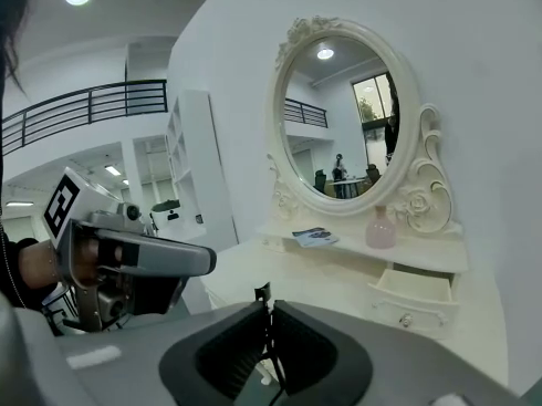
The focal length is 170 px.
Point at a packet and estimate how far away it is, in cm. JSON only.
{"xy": [314, 235], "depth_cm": 53.8}
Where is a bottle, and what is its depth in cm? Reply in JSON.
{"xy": [381, 226], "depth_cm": 36.9}
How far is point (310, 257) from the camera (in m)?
0.595
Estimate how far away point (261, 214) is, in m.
1.036
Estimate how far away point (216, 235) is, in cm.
131.8
